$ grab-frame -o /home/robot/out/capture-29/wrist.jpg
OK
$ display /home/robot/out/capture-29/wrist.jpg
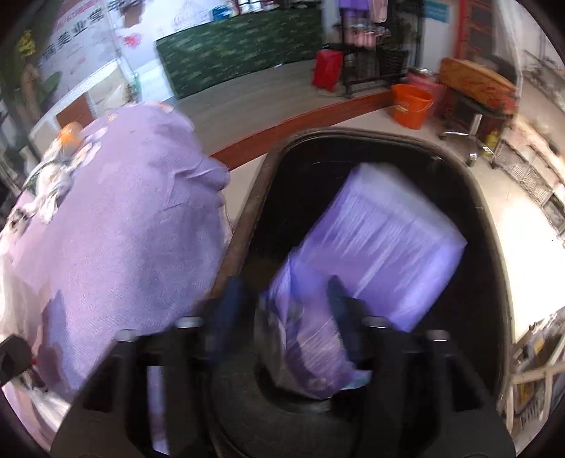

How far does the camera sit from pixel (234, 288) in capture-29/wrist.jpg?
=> approximately 10.6 cm
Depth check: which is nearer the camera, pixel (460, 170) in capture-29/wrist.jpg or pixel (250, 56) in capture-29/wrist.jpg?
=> pixel (460, 170) in capture-29/wrist.jpg
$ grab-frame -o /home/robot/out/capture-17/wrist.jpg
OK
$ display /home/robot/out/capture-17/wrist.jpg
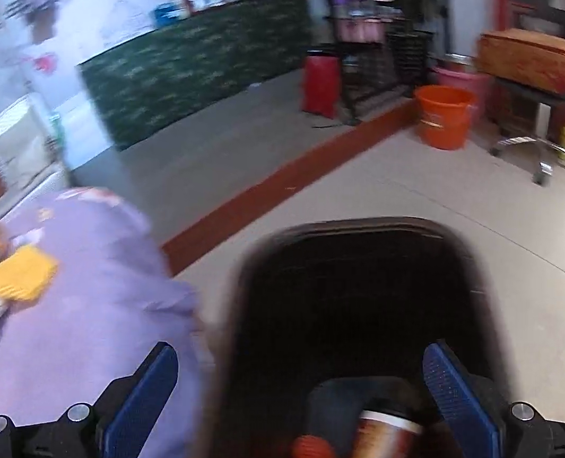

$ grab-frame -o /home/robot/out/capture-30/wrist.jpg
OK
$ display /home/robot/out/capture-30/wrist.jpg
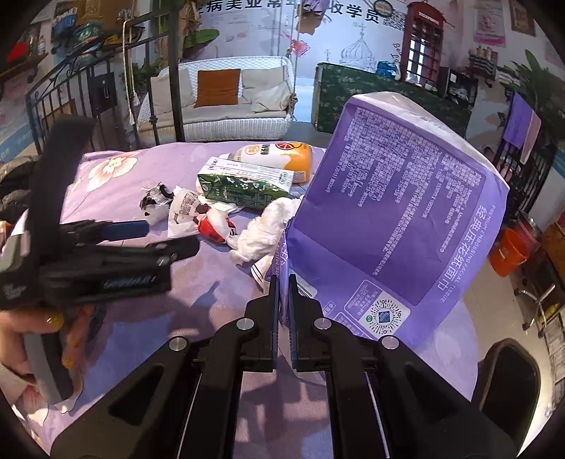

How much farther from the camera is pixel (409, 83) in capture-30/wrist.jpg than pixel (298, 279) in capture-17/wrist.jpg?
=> 140.4 cm
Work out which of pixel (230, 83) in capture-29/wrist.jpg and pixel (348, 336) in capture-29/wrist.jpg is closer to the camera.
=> pixel (348, 336) in capture-29/wrist.jpg
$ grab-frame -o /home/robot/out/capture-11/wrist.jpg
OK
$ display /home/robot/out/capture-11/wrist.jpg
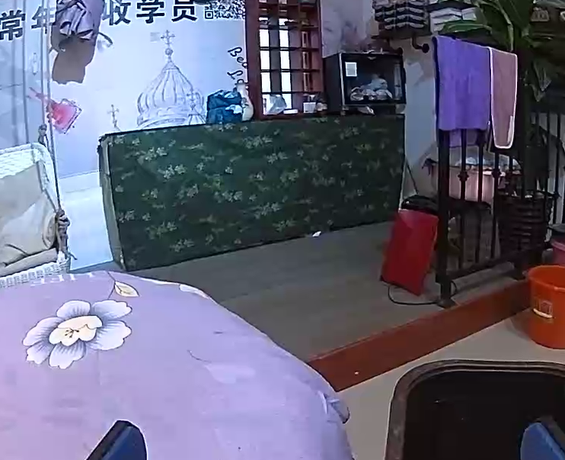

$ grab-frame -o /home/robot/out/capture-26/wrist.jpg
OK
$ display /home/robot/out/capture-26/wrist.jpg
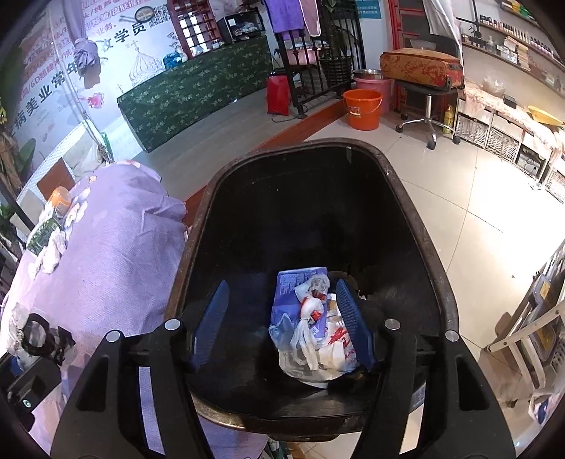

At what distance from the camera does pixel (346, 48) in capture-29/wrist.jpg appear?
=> approximately 96.8 cm
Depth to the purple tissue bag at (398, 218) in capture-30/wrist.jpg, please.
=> approximately 9.6 cm
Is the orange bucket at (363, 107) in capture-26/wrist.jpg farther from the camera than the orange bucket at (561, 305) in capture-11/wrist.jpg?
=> no
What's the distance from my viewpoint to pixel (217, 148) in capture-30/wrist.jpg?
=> approximately 41.1 cm
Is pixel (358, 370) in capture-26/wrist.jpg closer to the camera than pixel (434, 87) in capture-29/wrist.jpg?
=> yes
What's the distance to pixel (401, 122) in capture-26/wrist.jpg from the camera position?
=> approximately 141.4 cm
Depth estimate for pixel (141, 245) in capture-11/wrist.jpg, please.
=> approximately 247.8 cm
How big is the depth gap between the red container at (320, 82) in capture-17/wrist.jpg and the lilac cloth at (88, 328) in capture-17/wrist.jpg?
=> approximately 136.7 cm
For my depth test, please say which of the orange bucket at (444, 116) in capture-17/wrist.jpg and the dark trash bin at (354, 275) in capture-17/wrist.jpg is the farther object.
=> the orange bucket
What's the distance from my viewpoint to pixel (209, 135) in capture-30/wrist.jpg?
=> approximately 129.0 cm
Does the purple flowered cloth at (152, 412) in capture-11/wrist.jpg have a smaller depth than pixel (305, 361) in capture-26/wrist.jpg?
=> no
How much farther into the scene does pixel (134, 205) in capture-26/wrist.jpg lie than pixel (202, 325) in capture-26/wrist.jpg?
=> approximately 12.6 cm
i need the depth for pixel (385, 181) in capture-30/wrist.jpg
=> approximately 9.7 cm
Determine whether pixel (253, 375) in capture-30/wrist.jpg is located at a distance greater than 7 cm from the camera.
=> yes
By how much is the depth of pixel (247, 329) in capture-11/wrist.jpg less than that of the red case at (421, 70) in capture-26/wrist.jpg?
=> 36.6 cm
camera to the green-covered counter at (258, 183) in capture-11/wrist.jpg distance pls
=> approximately 271.3 cm
